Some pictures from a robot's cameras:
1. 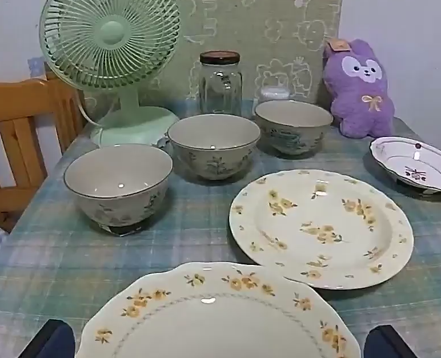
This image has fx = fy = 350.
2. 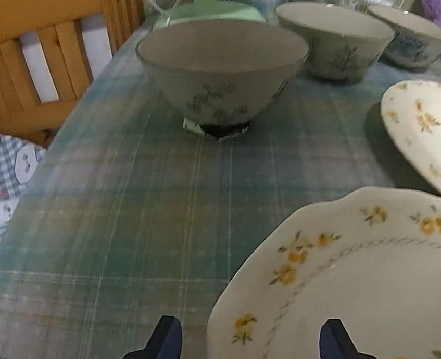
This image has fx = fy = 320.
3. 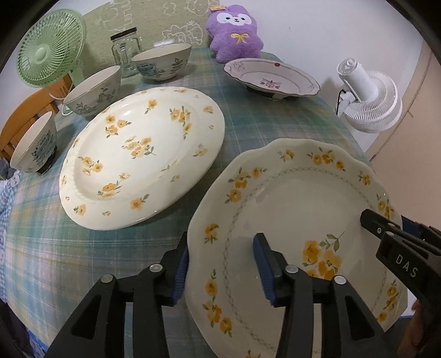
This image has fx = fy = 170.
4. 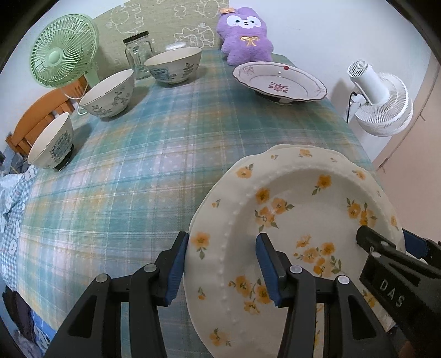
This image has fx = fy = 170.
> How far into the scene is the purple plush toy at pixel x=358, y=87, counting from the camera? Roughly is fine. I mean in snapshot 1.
About 25 inches.
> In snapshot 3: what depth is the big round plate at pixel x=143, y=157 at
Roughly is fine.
About 7 inches.
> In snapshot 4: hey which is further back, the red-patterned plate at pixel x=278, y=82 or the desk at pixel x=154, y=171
The red-patterned plate.
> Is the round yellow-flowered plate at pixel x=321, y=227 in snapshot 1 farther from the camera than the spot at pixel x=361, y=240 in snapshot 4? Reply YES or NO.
YES.
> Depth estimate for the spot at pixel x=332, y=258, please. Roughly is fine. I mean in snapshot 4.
About 5 inches.
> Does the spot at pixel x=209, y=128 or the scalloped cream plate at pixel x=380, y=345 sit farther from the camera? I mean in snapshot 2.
The spot at pixel x=209, y=128.
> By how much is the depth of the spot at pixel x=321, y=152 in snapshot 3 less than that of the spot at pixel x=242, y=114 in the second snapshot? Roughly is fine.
3 inches.
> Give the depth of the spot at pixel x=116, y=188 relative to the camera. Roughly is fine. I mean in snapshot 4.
About 7 inches.
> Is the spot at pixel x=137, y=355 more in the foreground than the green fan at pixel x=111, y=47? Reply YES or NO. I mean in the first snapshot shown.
YES.
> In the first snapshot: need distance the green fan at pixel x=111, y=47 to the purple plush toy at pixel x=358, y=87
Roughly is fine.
About 18 inches.
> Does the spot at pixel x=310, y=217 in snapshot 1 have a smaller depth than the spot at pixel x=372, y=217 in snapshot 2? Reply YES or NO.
NO.
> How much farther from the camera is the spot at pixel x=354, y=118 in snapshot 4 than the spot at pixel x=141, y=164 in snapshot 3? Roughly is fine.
11 inches.
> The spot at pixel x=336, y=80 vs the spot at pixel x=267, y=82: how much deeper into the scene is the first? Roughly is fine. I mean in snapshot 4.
About 7 inches.
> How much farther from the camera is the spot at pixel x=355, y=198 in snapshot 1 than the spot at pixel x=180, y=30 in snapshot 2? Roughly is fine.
7 inches.
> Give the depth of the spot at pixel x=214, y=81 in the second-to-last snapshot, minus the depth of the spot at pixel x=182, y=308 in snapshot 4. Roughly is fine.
6 inches.
